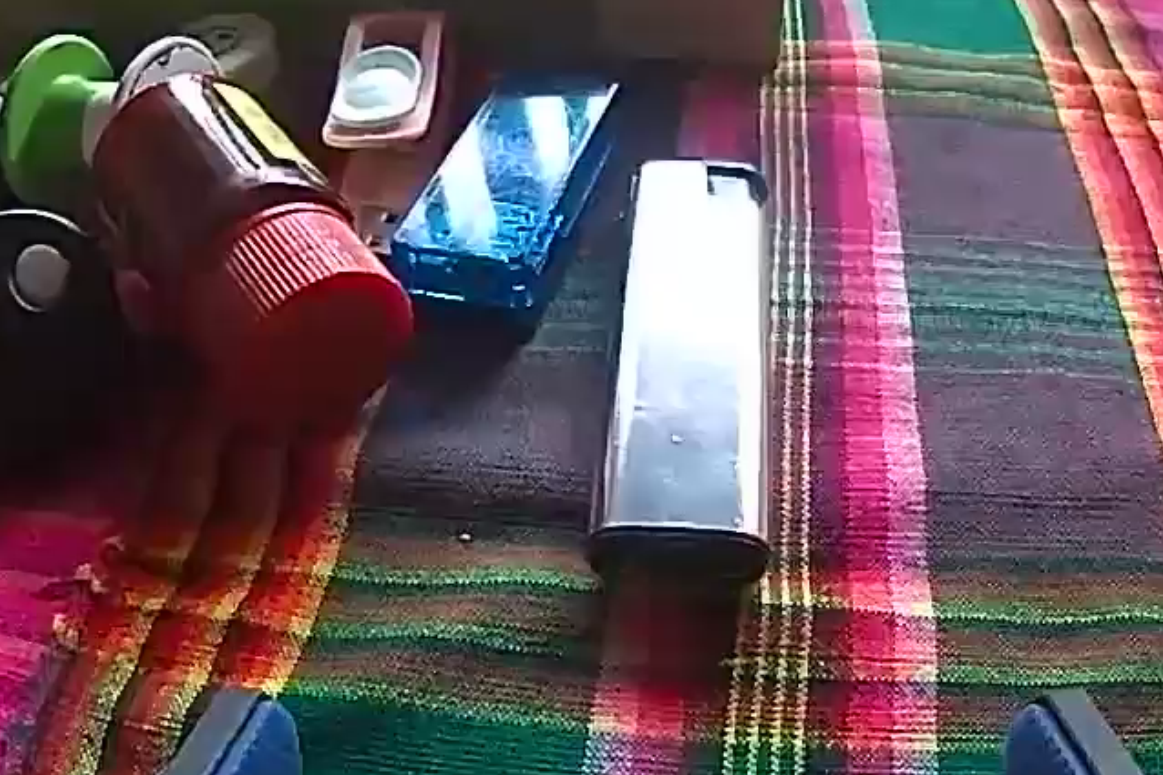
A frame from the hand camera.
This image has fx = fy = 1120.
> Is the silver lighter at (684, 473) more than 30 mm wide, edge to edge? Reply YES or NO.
NO
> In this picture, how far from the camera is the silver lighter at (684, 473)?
Depth: 13.7 cm.
